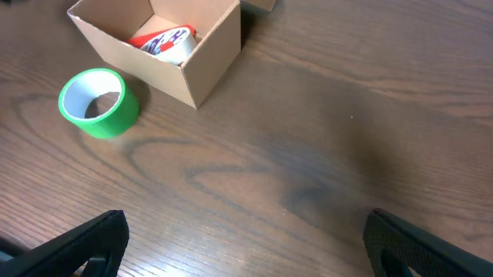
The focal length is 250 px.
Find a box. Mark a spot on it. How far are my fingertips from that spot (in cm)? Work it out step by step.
Where the fingertips would meet: pixel (243, 229), depth ~ 9.5 cm
Box: pixel (209, 54), depth ~ 33.0 cm
Ahead = object depth - fingertip depth = 33.0 - 9.5 = 23.5 cm
Right of the fingertips ~ -4.6 cm
Down from the fingertips ~ -14.5 cm
Straight-line distance = sqrt(ahead**2 + right**2 + down**2) = sqrt(23.5**2 + (-4.6)**2 + (-14.5)**2) = 28.0 cm
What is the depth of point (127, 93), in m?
0.348
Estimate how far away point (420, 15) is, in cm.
45.9
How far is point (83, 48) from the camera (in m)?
0.430
